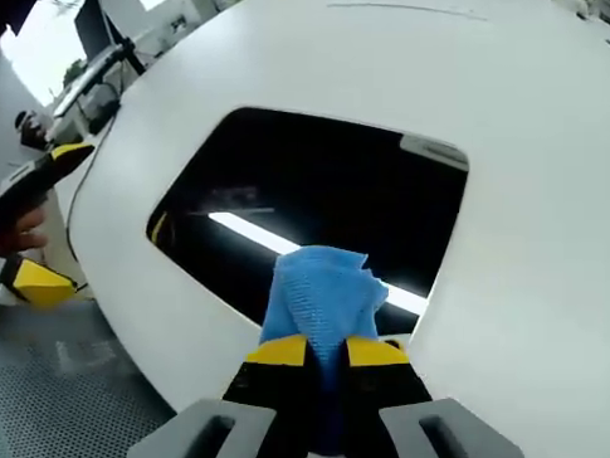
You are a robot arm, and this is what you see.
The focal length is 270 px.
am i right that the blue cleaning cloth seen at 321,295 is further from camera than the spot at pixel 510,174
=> no
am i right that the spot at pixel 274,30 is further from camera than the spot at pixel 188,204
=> yes
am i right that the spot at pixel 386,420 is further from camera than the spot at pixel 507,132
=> no
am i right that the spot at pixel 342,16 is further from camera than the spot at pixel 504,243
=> yes
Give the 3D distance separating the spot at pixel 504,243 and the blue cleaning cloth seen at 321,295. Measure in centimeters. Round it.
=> approx. 11 cm
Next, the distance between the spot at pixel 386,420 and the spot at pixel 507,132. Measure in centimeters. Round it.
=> approx. 21 cm
